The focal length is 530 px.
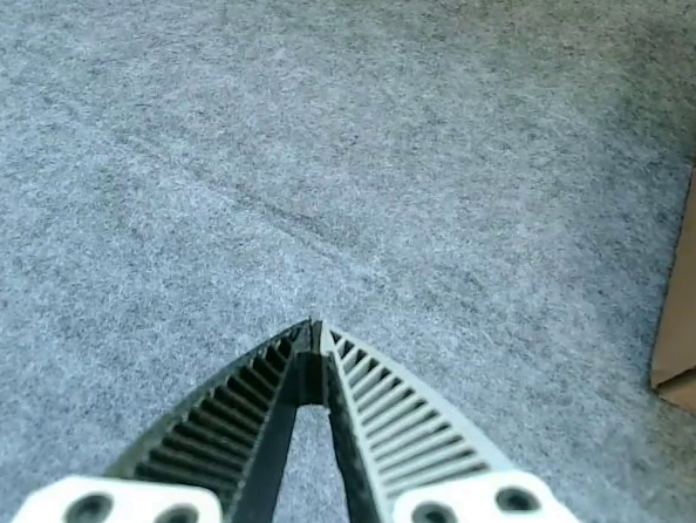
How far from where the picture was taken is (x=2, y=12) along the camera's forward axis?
24.0 centimetres

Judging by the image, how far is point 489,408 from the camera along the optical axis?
0.176 m

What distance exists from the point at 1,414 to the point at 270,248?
98 mm

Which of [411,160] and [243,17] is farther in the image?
[243,17]

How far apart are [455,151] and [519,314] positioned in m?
0.078

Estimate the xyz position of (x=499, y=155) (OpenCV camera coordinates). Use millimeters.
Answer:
(66, -46, 232)

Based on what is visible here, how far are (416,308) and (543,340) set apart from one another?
0.152 feet

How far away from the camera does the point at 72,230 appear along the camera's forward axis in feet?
0.623

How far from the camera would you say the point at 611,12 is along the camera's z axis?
0.972ft

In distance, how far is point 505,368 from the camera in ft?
0.603

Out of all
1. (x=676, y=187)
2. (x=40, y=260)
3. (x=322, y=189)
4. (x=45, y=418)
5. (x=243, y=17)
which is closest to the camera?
(x=45, y=418)

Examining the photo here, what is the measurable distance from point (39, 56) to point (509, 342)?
0.229m

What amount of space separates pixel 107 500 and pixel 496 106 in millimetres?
228

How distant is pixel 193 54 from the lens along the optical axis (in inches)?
9.49

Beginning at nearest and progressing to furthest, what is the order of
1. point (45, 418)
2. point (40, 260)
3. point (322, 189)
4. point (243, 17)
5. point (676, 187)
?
point (45, 418), point (40, 260), point (322, 189), point (676, 187), point (243, 17)

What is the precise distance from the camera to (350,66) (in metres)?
0.250

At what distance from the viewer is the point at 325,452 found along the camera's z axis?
16.2 cm

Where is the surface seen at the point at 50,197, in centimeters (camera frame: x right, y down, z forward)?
(-11.0, -2.4, 19.5)

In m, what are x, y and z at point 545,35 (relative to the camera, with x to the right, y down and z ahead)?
(0.103, -0.118, 0.279)

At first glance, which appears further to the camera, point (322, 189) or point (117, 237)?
point (322, 189)

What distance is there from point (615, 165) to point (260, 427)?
209 millimetres

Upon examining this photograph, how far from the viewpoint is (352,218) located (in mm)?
207

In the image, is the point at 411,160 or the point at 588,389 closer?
the point at 588,389
